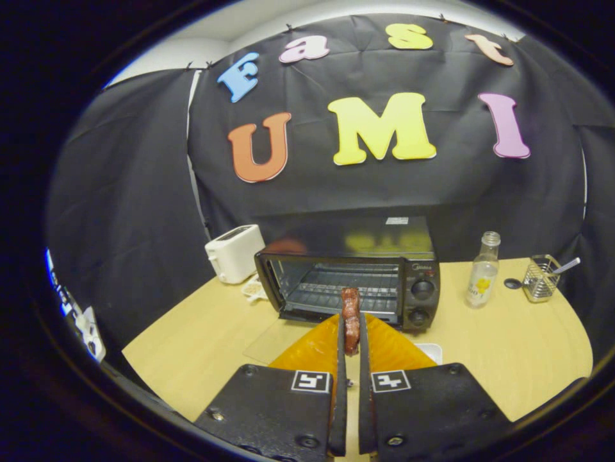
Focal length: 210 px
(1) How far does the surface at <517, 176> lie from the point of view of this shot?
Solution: 38.8cm
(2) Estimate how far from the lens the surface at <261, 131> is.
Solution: 71.4cm
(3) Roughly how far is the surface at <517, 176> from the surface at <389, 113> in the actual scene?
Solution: 51.7cm
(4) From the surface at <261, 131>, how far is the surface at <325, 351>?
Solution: 83.0cm
